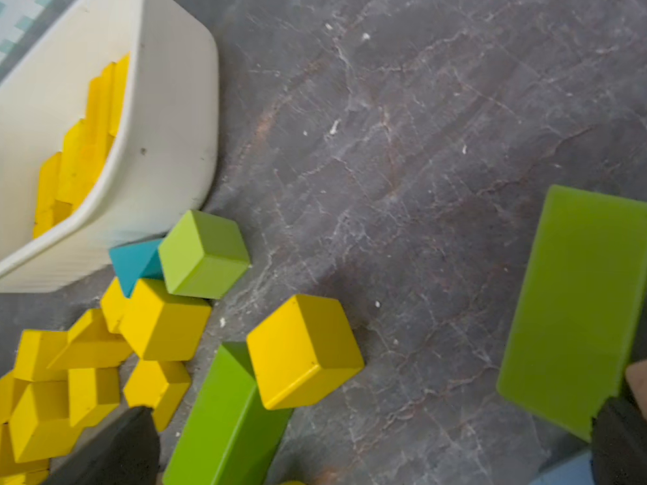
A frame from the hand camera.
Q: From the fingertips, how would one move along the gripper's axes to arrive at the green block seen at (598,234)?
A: right 2.4 inches, up 1.0 inches, forward 1.5 inches
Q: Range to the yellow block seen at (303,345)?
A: 6.4 inches
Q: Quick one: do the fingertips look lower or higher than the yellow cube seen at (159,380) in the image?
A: lower
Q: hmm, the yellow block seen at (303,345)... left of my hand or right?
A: left
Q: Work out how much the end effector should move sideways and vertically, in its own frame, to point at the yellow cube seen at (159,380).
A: left 4.3 inches, down 3.7 inches
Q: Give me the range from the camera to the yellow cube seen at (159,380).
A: 8.9 inches
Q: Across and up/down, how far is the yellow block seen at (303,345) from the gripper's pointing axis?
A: left 1.0 inches, down 1.3 inches
